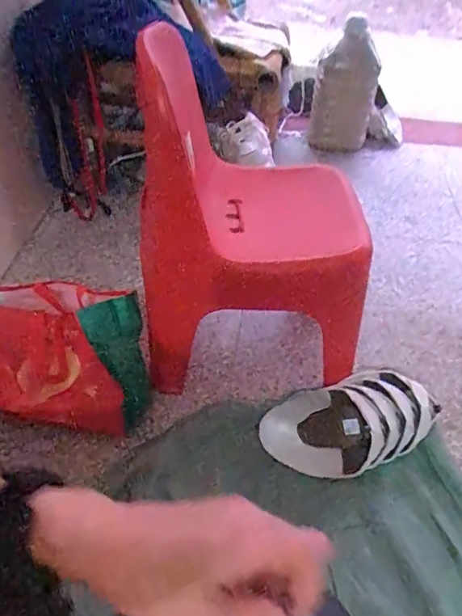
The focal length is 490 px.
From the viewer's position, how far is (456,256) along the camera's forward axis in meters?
1.36

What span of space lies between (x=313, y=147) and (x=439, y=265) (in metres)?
0.82

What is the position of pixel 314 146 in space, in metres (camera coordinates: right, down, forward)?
(0.329, -0.634, 1.913)

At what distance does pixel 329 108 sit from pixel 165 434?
1.36 m

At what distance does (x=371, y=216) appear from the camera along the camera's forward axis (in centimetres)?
149.6

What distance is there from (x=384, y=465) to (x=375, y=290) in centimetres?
50.1

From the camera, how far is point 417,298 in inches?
48.22

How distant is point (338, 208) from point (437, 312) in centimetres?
42.5

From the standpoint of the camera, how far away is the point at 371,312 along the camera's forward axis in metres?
1.14

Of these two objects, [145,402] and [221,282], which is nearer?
[221,282]

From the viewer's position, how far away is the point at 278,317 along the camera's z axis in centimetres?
108.4

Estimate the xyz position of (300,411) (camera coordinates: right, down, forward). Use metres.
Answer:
(0.126, 0.187, 0.877)

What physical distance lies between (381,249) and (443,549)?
81.8cm

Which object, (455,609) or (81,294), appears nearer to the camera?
(455,609)

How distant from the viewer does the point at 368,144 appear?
1918 millimetres

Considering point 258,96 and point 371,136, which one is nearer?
point 258,96

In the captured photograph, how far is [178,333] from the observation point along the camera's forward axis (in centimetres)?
88.6

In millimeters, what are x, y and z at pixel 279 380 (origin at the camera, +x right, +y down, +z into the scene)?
(99, 149, 1000)

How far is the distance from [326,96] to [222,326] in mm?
1046

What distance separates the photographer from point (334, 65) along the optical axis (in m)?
1.59

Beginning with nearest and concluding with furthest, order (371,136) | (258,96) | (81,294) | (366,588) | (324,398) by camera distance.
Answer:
(366,588)
(324,398)
(81,294)
(258,96)
(371,136)

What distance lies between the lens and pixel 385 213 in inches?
59.97

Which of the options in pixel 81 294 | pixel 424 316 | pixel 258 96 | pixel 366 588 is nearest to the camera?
pixel 366 588
